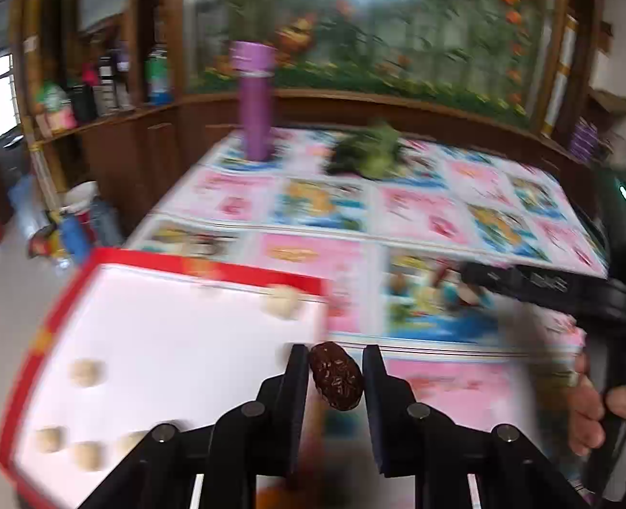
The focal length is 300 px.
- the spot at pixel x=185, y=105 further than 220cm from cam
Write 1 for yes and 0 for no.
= 0
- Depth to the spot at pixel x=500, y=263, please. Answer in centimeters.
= 32.9
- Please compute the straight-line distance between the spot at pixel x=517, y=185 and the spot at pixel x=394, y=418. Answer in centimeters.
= 62.9
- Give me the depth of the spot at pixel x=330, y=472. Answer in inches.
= 6.4
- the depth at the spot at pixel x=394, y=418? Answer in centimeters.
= 7.0
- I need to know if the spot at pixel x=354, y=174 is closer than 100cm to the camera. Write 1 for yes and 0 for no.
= 1
